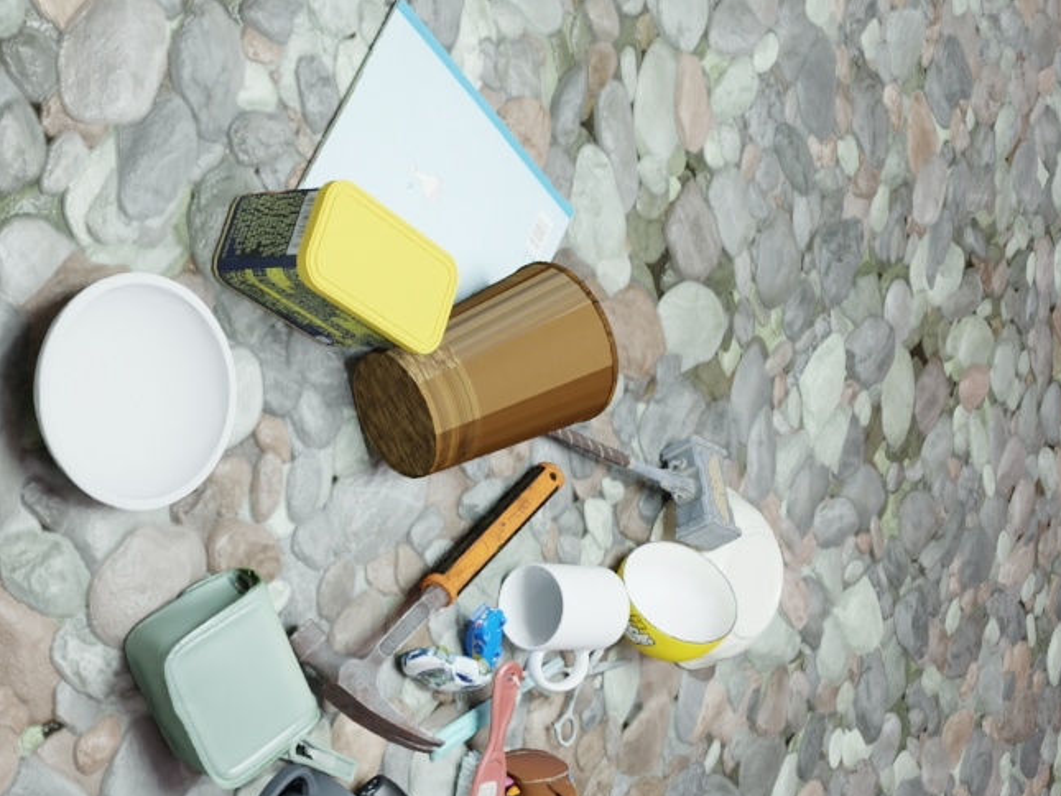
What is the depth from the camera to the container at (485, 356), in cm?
115.0
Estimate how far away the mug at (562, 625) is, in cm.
130.3
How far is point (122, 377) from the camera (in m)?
0.95
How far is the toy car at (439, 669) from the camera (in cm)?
122.3
